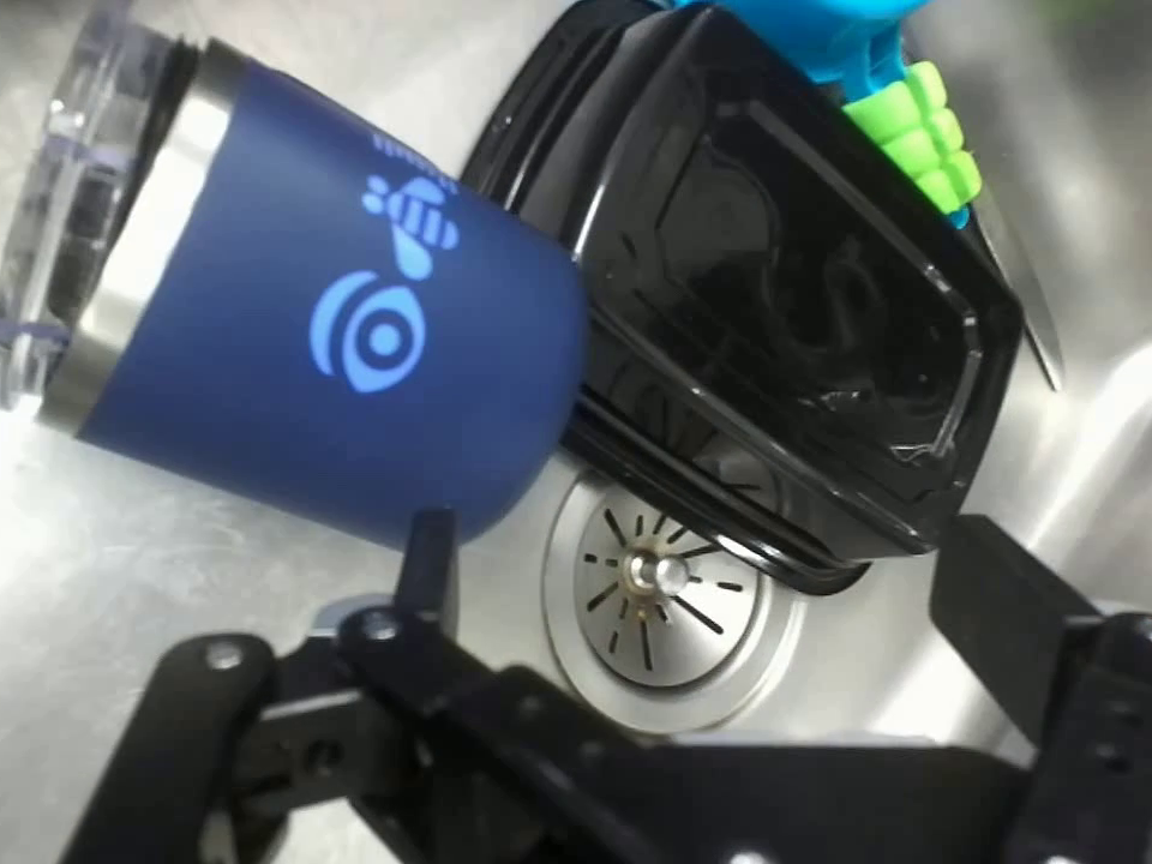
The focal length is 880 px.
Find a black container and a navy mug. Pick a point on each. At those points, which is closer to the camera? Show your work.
Black container: pixel (808, 313), depth ≈ 27.9 cm
Navy mug: pixel (285, 319), depth ≈ 16.2 cm
Compare the depths: 16.2 < 27.9
Closer: navy mug
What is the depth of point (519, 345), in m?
0.188
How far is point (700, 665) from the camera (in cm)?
33.1
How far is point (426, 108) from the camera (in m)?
0.264
